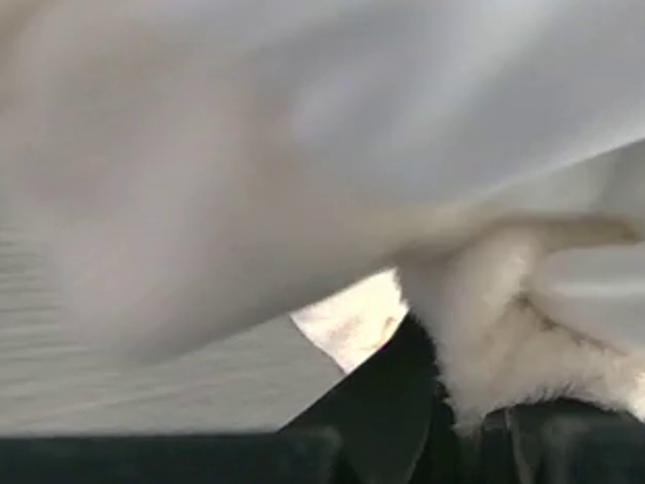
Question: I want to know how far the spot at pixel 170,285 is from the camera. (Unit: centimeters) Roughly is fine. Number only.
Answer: 13

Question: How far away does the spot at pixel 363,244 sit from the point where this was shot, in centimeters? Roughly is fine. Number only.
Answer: 12

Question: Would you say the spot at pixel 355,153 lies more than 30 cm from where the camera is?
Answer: no

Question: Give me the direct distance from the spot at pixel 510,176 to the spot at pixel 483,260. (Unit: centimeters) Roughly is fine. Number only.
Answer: 1

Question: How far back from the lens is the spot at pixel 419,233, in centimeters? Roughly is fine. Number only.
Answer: 12

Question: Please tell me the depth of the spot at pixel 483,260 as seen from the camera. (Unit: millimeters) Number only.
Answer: 117

